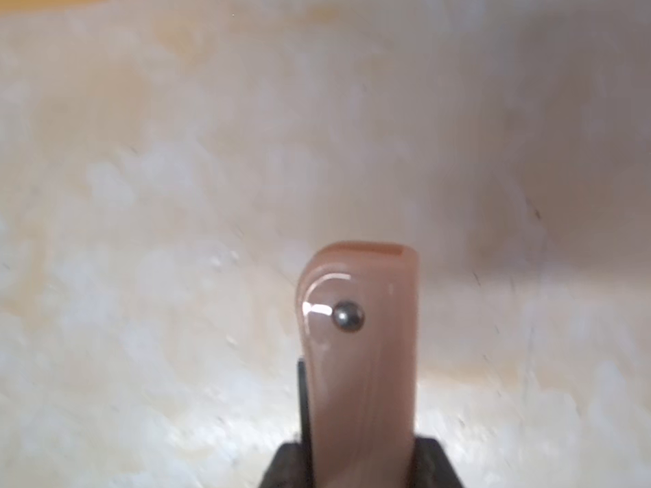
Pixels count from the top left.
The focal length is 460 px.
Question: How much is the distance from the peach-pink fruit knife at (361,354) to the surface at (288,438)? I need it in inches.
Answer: approx 4.7in

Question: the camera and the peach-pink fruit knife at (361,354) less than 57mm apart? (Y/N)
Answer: N

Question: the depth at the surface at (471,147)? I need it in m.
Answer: It's 0.162m away.

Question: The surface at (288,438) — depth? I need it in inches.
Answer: I'd say 7.3in.

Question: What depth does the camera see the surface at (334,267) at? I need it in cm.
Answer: Depth: 7.7cm.

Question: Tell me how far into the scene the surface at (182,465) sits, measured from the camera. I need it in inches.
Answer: I'd say 7.7in.

